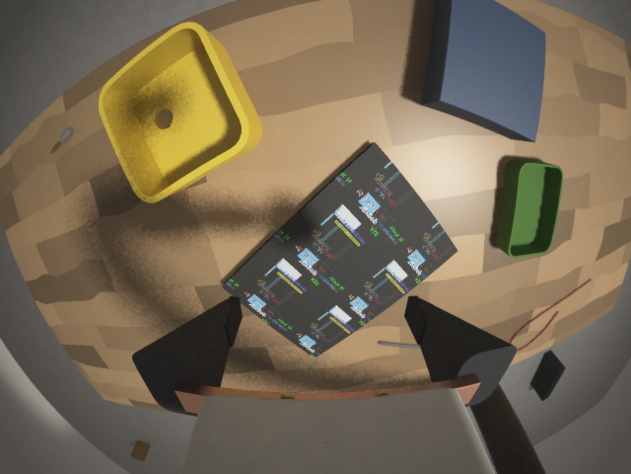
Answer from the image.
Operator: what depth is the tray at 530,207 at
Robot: 0.249 metres.
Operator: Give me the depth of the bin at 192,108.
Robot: That's 0.215 metres.
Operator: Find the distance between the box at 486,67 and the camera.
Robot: 0.165 metres or so.
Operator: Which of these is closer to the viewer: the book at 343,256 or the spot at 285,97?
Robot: The spot at 285,97.
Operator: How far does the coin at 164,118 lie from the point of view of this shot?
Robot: That's 0.216 metres.
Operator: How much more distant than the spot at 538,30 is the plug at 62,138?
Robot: The gap is 0.066 metres.
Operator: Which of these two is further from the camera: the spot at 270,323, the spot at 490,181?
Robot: It's the spot at 270,323.
